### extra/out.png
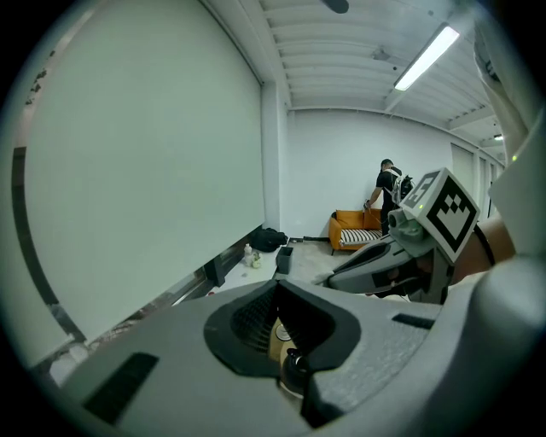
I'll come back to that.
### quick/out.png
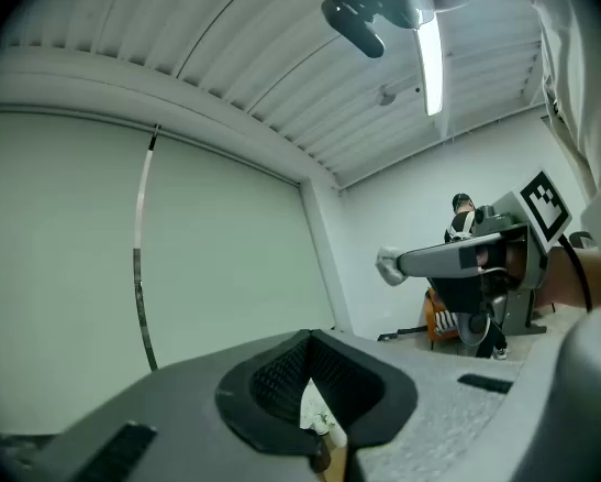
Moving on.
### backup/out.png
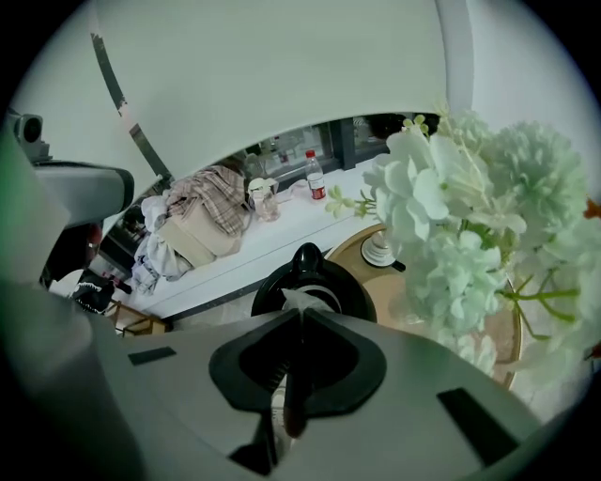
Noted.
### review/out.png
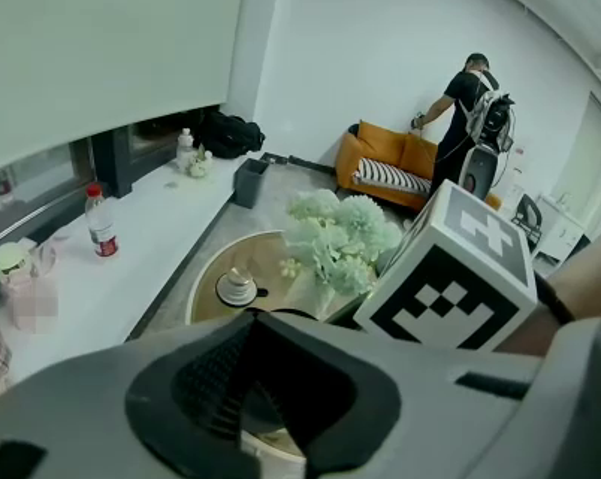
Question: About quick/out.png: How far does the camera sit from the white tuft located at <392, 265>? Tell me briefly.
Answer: About 0.17 m.

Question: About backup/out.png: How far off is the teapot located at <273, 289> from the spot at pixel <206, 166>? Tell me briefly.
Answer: They're about 0.62 m apart.

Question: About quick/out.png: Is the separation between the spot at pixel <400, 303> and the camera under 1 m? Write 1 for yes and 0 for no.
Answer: 0

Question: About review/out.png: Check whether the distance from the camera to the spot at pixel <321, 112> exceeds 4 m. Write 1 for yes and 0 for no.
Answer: 0

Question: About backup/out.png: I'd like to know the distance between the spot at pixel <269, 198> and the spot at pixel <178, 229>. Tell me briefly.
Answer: 0.36 m or so.

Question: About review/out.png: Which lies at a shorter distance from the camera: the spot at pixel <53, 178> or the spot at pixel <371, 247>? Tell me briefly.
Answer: The spot at pixel <371, 247> is the nearer one.

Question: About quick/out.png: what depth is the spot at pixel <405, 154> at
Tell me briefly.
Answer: Roughly 2.31 m.

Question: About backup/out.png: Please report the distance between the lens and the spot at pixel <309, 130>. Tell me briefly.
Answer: Roughly 0.78 m.

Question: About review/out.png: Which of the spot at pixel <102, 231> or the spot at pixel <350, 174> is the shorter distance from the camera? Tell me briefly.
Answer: The spot at pixel <102, 231> is nearer.

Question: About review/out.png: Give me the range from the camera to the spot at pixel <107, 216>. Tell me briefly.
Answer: 0.41 m.

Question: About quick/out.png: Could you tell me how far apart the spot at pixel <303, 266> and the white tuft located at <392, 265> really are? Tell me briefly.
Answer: 1.70 m or so.

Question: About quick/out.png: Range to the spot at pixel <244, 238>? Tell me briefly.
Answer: I'd say 1.38 m.

